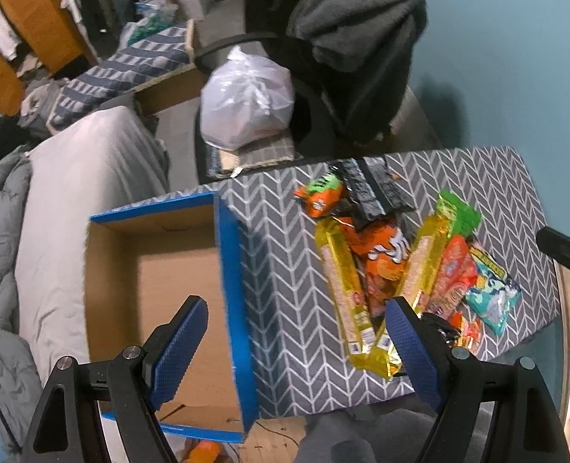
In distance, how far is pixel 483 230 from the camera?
0.370 m

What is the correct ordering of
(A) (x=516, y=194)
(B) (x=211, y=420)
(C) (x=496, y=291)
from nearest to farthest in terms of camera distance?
1. (B) (x=211, y=420)
2. (C) (x=496, y=291)
3. (A) (x=516, y=194)

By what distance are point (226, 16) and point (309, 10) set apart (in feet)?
6.793

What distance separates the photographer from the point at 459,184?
397 millimetres

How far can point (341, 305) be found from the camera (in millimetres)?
333

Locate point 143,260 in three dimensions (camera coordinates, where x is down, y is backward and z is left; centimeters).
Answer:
(5.1, -41.0, 24.7)

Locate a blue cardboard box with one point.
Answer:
[232, 281]

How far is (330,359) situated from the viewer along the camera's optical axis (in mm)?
344

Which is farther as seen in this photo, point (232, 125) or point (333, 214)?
point (232, 125)

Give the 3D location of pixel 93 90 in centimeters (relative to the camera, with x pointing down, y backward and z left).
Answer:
(-84.8, -111.0, 118.3)

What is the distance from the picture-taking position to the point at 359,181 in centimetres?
32.9

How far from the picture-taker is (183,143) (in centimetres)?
133.7

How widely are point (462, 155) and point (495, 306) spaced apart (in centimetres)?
29.0

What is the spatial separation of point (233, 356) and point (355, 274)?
0.189 metres

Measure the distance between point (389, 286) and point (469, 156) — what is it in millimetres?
326

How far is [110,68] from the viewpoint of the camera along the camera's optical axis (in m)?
1.149

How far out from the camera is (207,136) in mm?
662

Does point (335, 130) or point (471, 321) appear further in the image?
point (335, 130)
